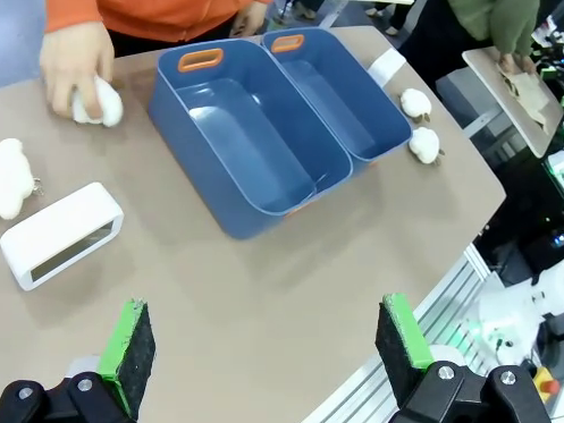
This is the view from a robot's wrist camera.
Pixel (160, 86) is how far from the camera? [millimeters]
512 mm
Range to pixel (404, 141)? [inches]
27.6 in
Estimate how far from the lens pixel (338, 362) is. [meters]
0.544 m
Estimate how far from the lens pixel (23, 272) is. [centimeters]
34.3 cm
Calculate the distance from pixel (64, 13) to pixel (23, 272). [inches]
12.6 in
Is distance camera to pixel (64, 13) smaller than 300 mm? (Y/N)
N
